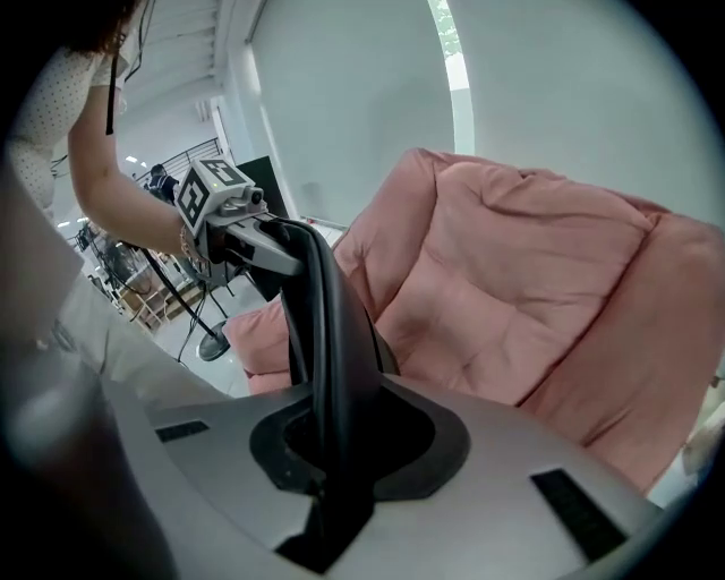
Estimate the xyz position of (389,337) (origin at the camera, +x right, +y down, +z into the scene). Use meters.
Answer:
(0.059, 0.114, 0.413)

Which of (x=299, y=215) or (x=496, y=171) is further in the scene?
(x=299, y=215)

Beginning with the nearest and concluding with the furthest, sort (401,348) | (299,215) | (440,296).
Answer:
1. (440,296)
2. (401,348)
3. (299,215)

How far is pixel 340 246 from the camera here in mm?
417

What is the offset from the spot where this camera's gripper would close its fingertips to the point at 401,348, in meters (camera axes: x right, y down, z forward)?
(0.093, 0.083, 0.284)

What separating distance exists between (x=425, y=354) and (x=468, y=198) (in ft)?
1.049

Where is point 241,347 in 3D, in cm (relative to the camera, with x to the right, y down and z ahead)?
(-30.2, 13.8, 35.6)

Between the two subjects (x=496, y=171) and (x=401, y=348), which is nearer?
(x=496, y=171)

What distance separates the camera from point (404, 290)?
40.1 centimetres

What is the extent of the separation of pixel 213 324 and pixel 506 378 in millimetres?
1916

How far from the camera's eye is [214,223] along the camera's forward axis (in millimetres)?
133

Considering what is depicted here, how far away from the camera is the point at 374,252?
1.285 feet

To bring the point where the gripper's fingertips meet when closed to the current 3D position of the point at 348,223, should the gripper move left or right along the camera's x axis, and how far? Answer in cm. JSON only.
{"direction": "left", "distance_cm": 10.0}

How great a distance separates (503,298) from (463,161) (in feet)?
0.924

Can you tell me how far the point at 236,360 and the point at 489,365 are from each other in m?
1.330

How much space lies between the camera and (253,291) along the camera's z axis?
1.541 metres

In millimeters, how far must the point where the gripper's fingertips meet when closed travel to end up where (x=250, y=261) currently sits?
149

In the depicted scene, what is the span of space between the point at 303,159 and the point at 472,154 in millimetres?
1086

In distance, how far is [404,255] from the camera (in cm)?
38.8

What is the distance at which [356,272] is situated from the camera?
0.408 m

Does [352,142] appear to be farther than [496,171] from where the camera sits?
Yes

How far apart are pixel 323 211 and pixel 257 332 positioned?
41.95 inches

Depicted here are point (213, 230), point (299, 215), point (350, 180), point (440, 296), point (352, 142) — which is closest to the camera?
point (213, 230)

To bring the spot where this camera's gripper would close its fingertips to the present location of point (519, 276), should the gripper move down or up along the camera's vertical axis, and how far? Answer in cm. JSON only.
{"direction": "up", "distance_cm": 7.5}

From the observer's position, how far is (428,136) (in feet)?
1.324

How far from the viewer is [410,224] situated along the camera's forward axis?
36.2 cm

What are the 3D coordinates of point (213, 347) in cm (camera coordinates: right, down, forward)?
(-113.8, 42.1, 100.3)
